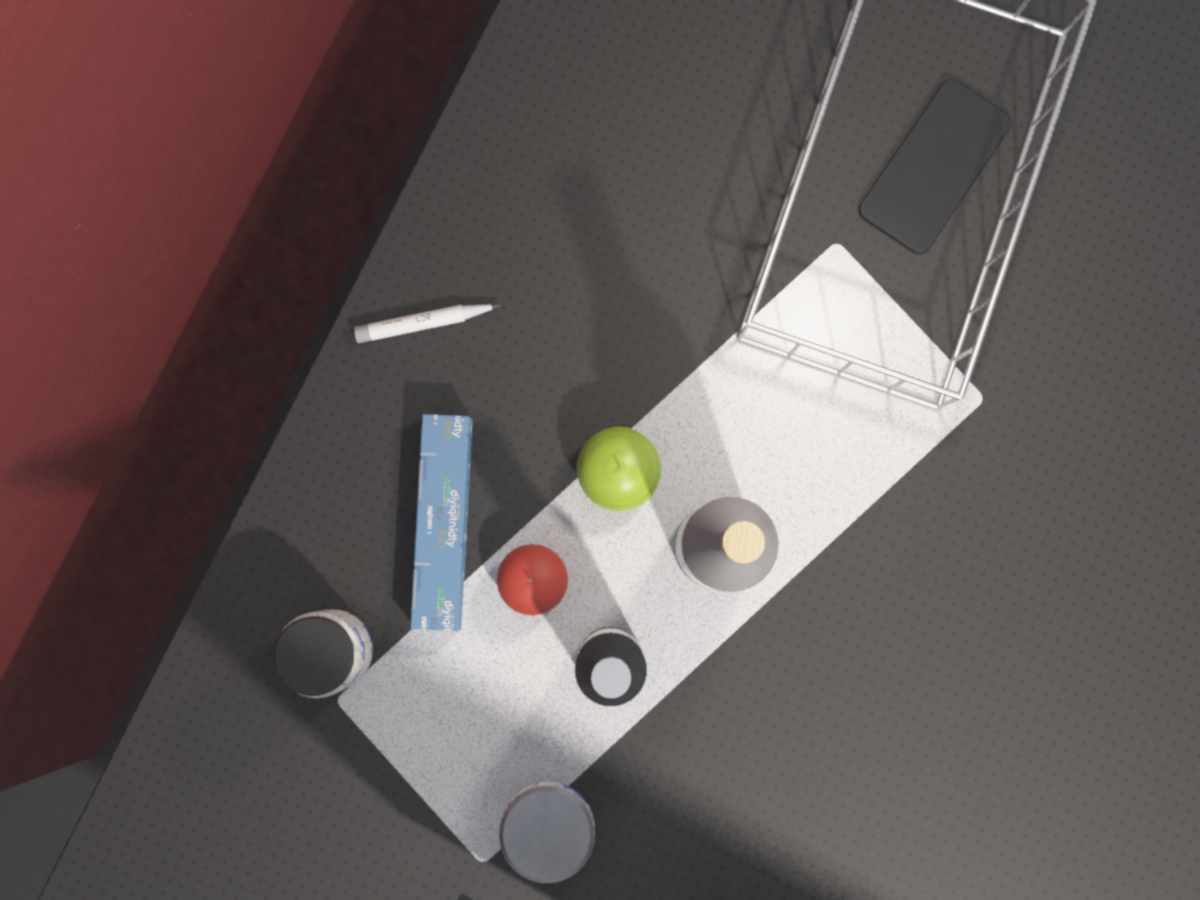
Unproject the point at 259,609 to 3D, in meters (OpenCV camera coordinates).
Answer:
(-0.312, 0.146, 1.422)

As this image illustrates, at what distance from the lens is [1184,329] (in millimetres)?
1437

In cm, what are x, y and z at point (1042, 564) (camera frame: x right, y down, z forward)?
(40.5, 10.5, 142.2)

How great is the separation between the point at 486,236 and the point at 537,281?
6.4 centimetres

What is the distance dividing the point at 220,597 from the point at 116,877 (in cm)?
26.8

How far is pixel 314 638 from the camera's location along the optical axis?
1319 millimetres

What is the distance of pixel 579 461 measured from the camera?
138.2 cm

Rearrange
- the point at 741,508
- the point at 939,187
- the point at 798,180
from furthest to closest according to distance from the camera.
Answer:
the point at 939,187 → the point at 798,180 → the point at 741,508

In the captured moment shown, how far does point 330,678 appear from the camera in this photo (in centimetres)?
131.7

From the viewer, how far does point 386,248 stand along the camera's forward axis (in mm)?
1446

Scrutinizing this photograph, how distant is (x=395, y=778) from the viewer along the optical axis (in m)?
1.410

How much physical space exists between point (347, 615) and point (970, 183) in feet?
2.281

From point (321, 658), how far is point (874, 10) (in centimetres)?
78.3

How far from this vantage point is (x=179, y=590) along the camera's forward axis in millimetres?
2112

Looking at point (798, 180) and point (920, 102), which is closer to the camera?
point (798, 180)

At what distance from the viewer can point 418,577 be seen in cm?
138.6
